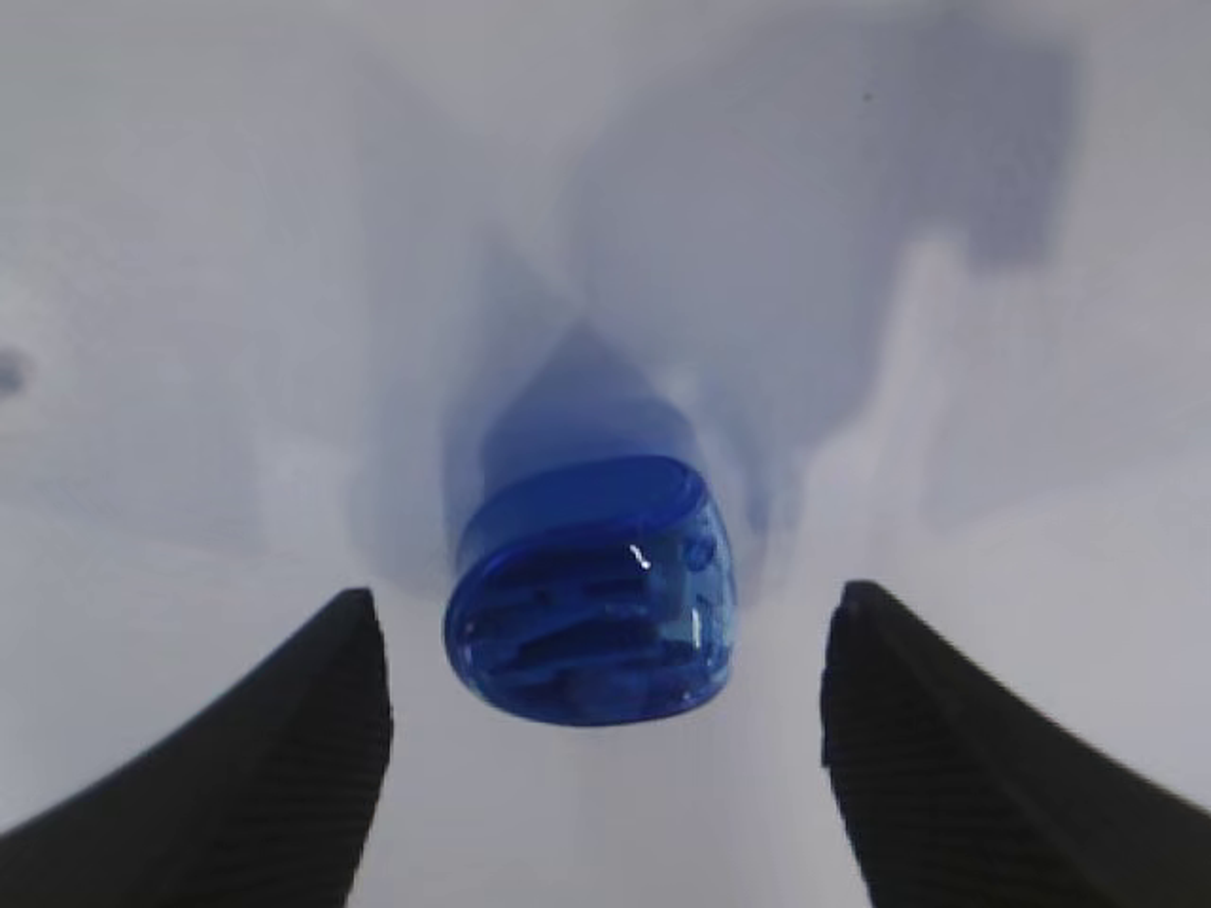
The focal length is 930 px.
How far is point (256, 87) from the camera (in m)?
0.111
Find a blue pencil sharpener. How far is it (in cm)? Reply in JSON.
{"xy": [591, 615], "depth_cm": 12.9}
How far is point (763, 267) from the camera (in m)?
0.123
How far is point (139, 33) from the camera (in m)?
0.108
